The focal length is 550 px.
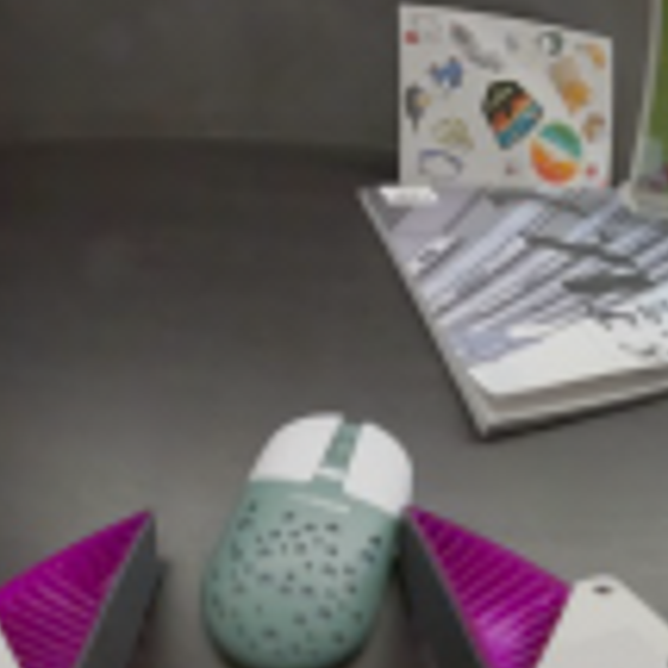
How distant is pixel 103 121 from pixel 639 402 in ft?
1.760

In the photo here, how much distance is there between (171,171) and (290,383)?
27.6 centimetres

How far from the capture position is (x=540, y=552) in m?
0.200

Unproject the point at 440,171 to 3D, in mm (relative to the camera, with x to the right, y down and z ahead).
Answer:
(90, -133, 434)

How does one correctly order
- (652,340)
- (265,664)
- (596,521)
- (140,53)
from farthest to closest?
(140,53) → (652,340) → (596,521) → (265,664)

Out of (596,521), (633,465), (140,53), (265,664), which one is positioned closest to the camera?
(265,664)

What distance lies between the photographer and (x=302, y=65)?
454 mm

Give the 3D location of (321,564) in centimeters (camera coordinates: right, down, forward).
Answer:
(-0.2, 6.7, 14.9)

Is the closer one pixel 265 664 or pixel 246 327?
pixel 265 664

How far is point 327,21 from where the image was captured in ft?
1.397

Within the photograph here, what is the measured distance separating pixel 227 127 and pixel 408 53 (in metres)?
0.199

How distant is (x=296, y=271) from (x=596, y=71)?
0.337m

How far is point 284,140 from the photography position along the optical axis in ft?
1.652

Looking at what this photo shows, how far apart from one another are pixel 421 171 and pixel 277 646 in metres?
0.379

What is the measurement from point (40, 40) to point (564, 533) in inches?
23.60

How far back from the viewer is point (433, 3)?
1.332 feet

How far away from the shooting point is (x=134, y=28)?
0.436 metres

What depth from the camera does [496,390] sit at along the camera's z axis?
0.241 meters

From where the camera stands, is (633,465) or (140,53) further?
(140,53)

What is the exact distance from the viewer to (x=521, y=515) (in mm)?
215

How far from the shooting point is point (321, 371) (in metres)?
0.274

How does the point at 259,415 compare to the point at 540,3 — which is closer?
the point at 259,415

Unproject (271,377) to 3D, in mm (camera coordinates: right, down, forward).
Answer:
(-30, 22, 269)
